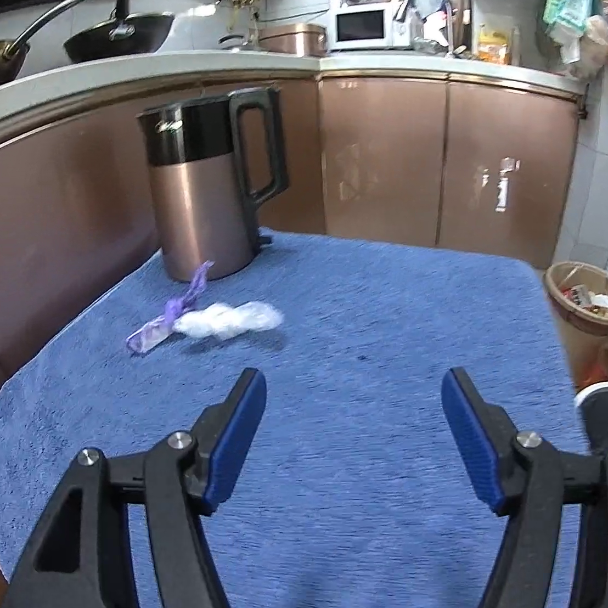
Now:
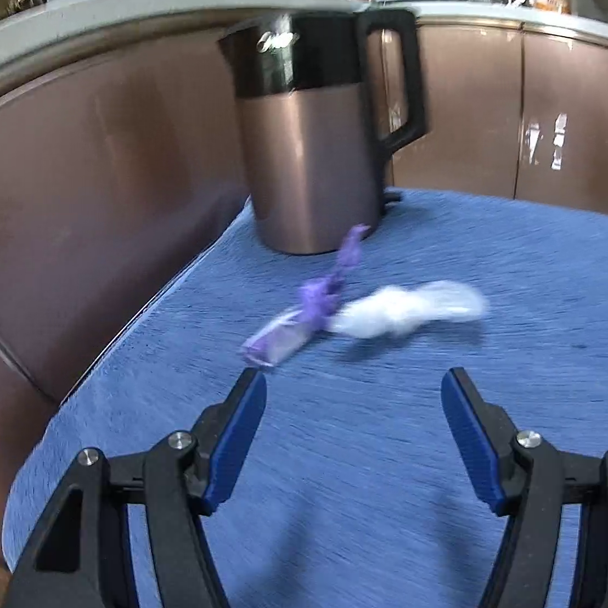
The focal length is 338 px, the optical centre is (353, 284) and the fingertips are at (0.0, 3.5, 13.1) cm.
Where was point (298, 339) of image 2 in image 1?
[161, 336]
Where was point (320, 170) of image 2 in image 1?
[204, 219]
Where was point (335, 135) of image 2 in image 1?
[212, 194]
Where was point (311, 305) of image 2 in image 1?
[171, 314]
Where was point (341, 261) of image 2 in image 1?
[192, 286]
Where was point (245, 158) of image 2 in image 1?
[155, 209]
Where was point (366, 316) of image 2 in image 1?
[196, 322]
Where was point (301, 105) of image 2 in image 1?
[189, 171]
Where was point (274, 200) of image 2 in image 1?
[173, 240]
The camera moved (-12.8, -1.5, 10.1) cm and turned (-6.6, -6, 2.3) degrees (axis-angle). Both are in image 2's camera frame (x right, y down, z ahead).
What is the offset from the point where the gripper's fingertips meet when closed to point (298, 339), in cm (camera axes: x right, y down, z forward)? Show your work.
In image 1: (161, 336)
Lens distortion: too large to triangulate
Depth ≈ 24.0 cm
Right of the camera = (x − centre x) × depth / focal length = (298 − 353) × 24.0 / 338 = -3.9 cm
Down from the camera = (y − centre y) × depth / focal length = (339 − 284) × 24.0 / 338 = 3.9 cm
From the fingertips = (right, down, depth) − fingertips = (-3.9, 3.9, 24.0) − (0.0, 3.5, 13.1) = (-3.9, 0.4, 10.9) cm
Between the fingers? no
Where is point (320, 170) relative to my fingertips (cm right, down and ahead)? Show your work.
In image 1: (204, 219)
Lens distortion: too large to triangulate
Depth ≈ 30.0 cm
Right of the camera ≈ -3.1 cm
Down from the camera ≈ -10.6 cm
From the fingertips = (right, down, depth) − fingertips = (-3.1, -10.6, 30.0) − (0.0, 3.5, 13.1) = (-3.1, -14.1, 16.9) cm
Between the fingers? no
